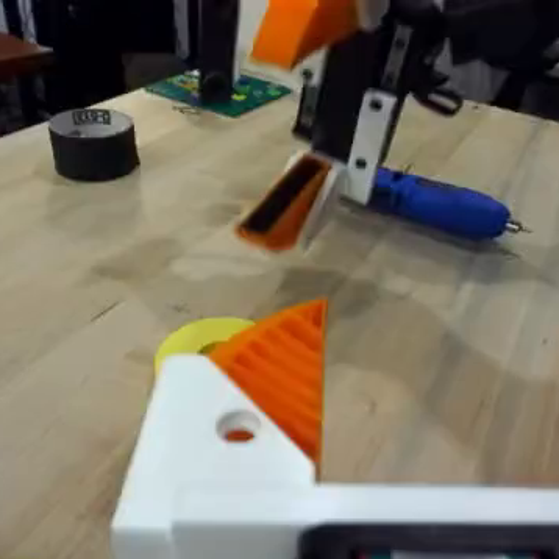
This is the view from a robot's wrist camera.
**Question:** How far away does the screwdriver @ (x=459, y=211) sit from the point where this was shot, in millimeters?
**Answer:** 543 millimeters

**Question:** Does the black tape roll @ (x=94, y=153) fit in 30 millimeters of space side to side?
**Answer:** no

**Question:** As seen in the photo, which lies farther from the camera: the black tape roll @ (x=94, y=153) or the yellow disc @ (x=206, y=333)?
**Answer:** the black tape roll

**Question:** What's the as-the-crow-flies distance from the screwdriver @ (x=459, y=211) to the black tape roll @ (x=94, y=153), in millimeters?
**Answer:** 364 millimeters

